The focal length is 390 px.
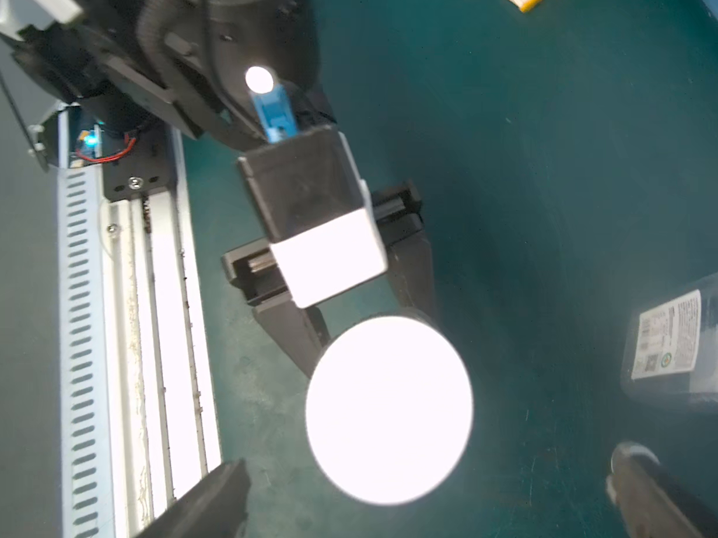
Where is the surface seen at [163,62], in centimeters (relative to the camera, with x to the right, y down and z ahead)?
(-8.9, -9.1, 20.1)

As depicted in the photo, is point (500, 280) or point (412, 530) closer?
point (412, 530)

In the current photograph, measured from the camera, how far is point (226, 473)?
0.095 m

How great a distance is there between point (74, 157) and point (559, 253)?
553 millimetres

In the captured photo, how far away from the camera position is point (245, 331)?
41.6 centimetres

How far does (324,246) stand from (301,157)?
1.00 inches

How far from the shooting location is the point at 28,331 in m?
0.446

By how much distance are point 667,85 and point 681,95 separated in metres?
0.021

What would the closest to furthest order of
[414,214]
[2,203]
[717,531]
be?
1. [717,531]
2. [414,214]
3. [2,203]

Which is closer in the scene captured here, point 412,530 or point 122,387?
point 412,530

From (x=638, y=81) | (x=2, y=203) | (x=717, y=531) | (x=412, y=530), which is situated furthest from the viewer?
(x=2, y=203)

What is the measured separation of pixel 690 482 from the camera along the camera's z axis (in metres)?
0.312

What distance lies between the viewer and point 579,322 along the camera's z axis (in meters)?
0.369

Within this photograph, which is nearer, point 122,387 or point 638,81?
point 122,387

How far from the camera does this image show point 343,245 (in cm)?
12.4

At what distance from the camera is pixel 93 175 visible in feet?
1.631

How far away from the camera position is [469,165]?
44.1 cm

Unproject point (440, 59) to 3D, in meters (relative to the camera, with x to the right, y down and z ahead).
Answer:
(0.108, -0.254, 0.495)

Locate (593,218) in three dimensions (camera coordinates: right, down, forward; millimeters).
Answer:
(264, -53, 401)

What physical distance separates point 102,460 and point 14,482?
0.236 feet

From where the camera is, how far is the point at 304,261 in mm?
125

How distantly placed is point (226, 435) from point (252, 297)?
0.230m

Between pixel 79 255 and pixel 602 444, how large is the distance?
0.553 metres
